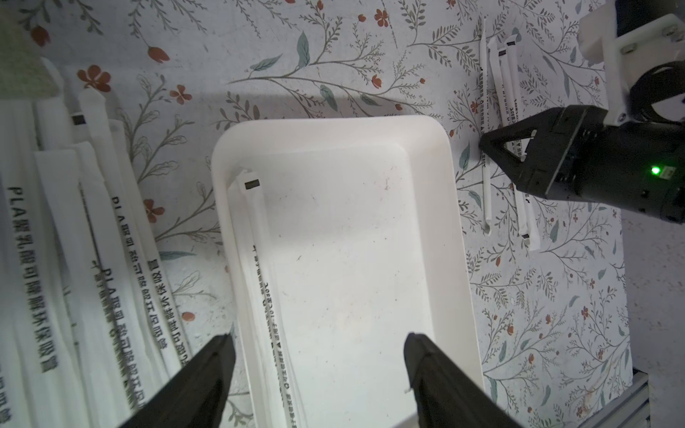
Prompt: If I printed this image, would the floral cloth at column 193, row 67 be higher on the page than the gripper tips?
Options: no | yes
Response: yes

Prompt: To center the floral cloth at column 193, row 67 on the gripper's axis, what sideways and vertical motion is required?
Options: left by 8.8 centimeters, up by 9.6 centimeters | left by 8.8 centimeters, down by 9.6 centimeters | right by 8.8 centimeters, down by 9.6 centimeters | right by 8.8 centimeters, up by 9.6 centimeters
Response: left by 8.8 centimeters, up by 9.6 centimeters

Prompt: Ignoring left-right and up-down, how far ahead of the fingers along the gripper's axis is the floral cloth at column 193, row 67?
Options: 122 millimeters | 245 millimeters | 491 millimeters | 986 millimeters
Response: 122 millimeters

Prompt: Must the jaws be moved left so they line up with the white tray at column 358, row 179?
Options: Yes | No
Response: No

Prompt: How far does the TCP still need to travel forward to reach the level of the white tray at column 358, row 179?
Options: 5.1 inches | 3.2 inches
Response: 5.1 inches

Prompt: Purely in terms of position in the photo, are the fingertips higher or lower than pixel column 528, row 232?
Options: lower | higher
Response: lower

